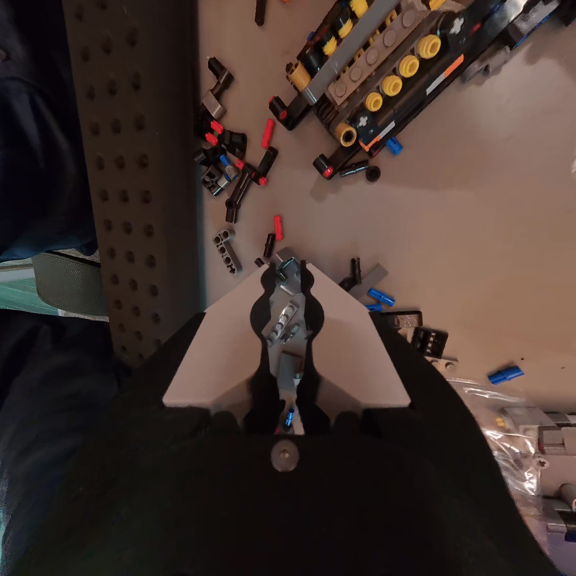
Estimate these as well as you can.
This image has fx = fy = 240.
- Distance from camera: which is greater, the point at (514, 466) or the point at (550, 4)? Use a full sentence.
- Seen from the camera, of the point at (514, 466) and the point at (550, 4) the further one is the point at (514, 466).
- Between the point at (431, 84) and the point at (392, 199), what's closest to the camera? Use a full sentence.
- Between the point at (431, 84) and the point at (392, 199), the one closer to the camera is the point at (431, 84).
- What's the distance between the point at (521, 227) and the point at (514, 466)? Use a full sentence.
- The distance of the point at (521, 227) from the point at (514, 466) is about 121 mm.
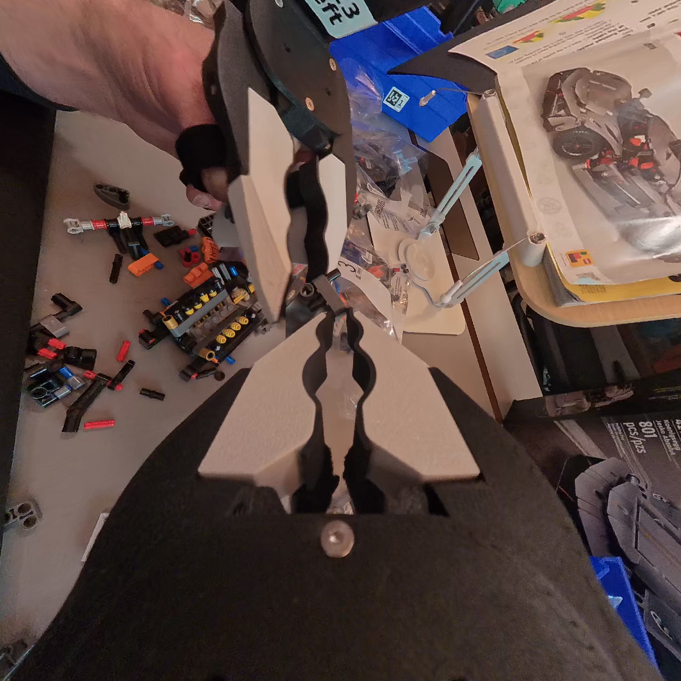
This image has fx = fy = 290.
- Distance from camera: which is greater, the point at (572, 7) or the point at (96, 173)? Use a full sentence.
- Seen from the camera, of the point at (572, 7) and the point at (96, 173) the further one is the point at (572, 7).
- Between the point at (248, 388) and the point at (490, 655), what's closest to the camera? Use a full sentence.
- Between the point at (248, 388) and the point at (490, 655), the one closer to the camera is the point at (490, 655).
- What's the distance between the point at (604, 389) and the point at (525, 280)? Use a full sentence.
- The distance of the point at (604, 389) from the point at (525, 280) is about 240 mm.
